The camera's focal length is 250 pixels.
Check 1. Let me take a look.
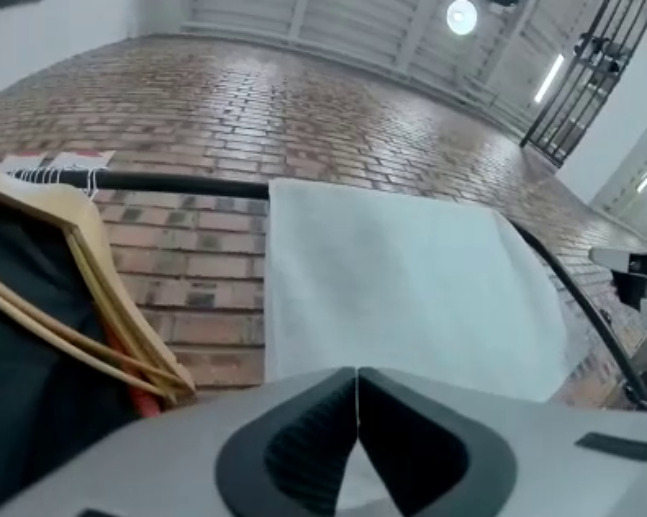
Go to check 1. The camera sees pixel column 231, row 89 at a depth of 110.7 cm.
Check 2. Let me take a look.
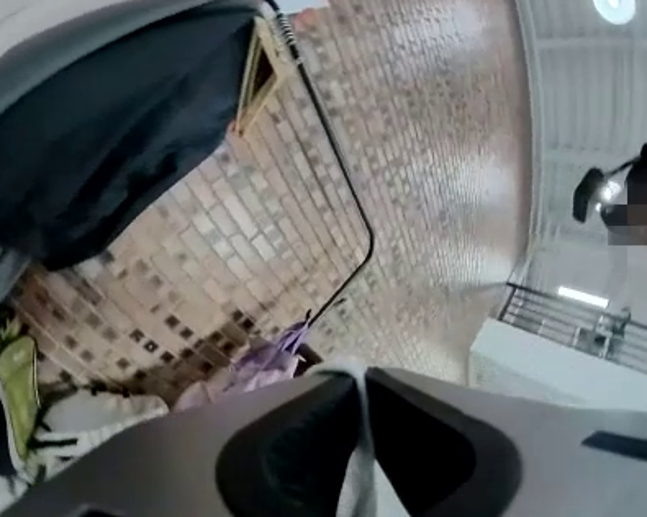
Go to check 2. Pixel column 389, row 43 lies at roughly 95.6 cm from the camera.
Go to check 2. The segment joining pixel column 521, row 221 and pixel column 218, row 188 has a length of 452.7 cm.
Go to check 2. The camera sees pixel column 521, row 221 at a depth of 337.6 cm.
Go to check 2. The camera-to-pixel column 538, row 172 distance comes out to 330.4 cm.
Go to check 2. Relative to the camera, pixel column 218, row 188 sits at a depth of 79.1 cm.
